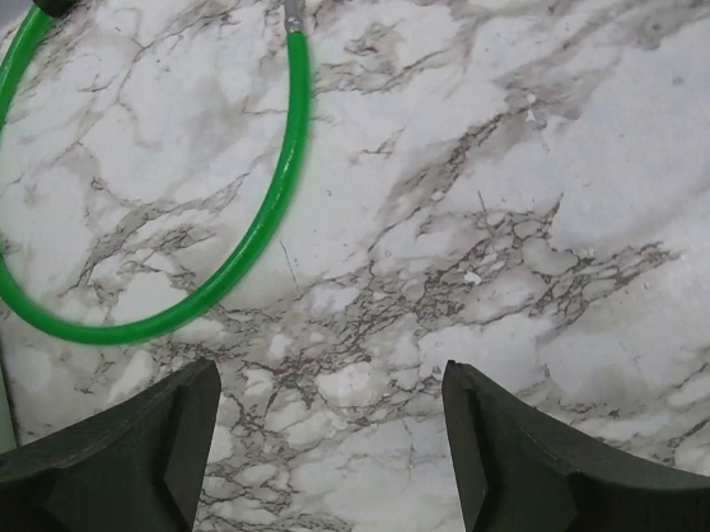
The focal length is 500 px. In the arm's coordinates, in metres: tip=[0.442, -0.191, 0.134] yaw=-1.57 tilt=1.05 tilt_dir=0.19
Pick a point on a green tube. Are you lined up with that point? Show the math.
Green tube: at (36, 24)
Spot straight below the gripper: (408, 378)
Gap right in the image ≈ -0.265 m
Gap up in the image ≈ 0.255 m
Image right, in the arm's axes = (cos(yaw), sin(yaw)) = (cos(-1.57), sin(-1.57)) = (0.001, -1.000)
Image up, in the arm's axes = (-sin(yaw), cos(yaw)) = (1.000, 0.001)
Move = gap right × image right + gap up × image up = -0.265 × (0.001, -1.000) + 0.255 × (1.000, 0.001) = (0.255, 0.265) m
Target = tip + move = (0.442, -0.191) + (0.255, 0.265) = (0.697, 0.074) m
Distance to move = √(0.255² + 0.265²) = 0.368 m
Lined up (within 0.02 m)? 0.368 ≥ 0.02, so no
